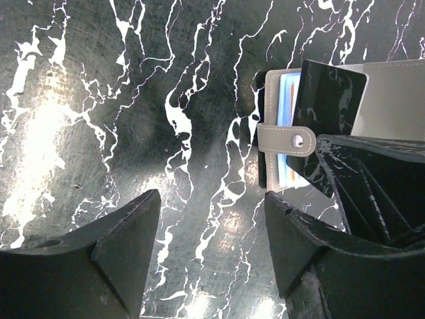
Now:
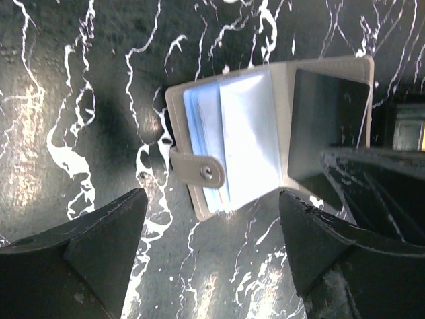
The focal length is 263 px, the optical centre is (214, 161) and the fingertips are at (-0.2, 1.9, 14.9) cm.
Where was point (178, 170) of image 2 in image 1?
[265, 142]
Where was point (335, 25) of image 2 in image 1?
[400, 41]
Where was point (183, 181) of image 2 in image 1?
[269, 151]
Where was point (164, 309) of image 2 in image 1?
[220, 277]
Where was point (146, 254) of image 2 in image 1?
[217, 219]
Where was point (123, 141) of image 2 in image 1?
[222, 111]
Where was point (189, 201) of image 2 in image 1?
[262, 175]
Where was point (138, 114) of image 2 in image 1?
[239, 90]
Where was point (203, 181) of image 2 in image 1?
[291, 150]
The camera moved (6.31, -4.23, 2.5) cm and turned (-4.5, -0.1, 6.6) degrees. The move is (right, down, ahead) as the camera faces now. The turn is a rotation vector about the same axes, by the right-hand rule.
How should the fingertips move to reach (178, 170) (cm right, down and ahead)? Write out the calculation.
Match in image 1: (265, 142)
Lens distortion: small
Without the rotation = (265, 142) rotated by (4.5, 0.1, -6.6) degrees = (262, 115)
Disparity in x = 262 − 178 = 84 px
Pixels from centre = 262 − 214 = 48 px
Depth = (focal length × move right − pixels from centre × move ahead) / disparity = (263 × 6.31 − 48 × 2.5) / 84 = (1659.53 − 120) / 84 = 1539.53 / 84 = 18.3 cm
Right of the camera = (x − centre x) × depth / focal length = (178 − 214) × 18.3 / 263 = -2.5 cm
Down from the camera = (y − centre y) × depth / focal length = (170 − 161) × 18.3 / 263 = 0.6 cm
From the fingertips = (right, down, depth) − fingertips = (-2.5, 0.6, 18.3) − (-0.2, 1.9, 14.9) = (-2.3, -1.3, 3.4) cm
If I closed now, would that point be between the fingertips? no
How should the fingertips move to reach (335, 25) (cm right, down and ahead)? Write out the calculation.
Match in image 1: (400, 41)
Lens distortion: small
Without the rotation = (400, 41) rotated by (4.5, 0.1, -6.6) degrees = (392, -7)
Disparity in x = 392 − 335 = 57 px
Pixels from centre = 392 − 214 = 178 px
Depth = (focal length × move right − pixels from centre × move ahead) / disparity = (263 × 6.31 − 178 × 2.5) / 57 = (1659.53 − 445) / 57 = 1214.53 / 57 = 21.3 cm
Right of the camera ≈ 10.0 cm
Down from the camera ≈ -11.1 cm
From the fingertips = (right, down, depth) − fingertips = (10.0, -11.1, 21.3) − (-0.2, 1.9, 14.9) = (10.2, -13.0, 6.4) cm
If I closed now, would that point be between the fingertips? no
